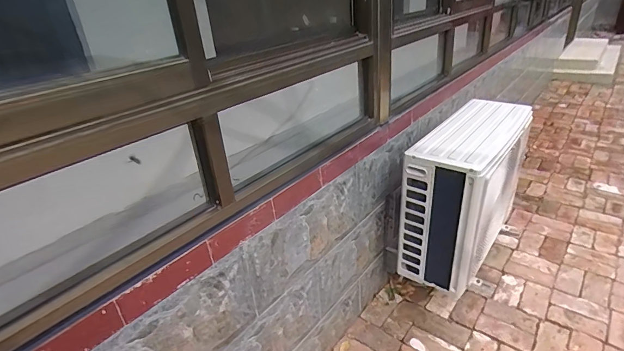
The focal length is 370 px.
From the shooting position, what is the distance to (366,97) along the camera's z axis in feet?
4.814

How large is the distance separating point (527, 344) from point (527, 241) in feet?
2.624

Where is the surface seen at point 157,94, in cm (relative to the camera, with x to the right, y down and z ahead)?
(-32.6, -17.2, 77.2)

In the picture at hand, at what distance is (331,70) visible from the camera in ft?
3.933

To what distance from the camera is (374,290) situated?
1954mm

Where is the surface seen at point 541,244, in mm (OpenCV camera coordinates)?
(1422, 427, 2267)

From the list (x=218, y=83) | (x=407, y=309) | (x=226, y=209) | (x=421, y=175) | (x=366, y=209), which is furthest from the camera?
(x=407, y=309)

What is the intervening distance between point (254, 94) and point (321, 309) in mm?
963

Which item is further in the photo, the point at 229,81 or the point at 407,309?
the point at 407,309

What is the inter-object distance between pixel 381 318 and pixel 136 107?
1.530 m

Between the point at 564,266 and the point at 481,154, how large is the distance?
1.212m

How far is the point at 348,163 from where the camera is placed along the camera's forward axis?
138.5 cm

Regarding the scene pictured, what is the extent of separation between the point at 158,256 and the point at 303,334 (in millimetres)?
810

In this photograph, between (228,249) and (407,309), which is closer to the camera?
(228,249)

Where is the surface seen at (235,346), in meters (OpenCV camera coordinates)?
(-0.238, 0.533, 1.138)

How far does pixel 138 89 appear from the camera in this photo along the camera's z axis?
2.491ft

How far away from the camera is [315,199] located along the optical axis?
4.197ft

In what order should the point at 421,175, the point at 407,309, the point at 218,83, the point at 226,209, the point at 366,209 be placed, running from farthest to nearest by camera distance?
the point at 407,309
the point at 366,209
the point at 421,175
the point at 226,209
the point at 218,83

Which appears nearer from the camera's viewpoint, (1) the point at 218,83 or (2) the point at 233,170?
(1) the point at 218,83

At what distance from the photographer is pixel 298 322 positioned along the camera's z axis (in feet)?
4.556

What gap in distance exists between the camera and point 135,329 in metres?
0.841

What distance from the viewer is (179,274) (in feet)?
2.968

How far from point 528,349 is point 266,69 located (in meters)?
1.658
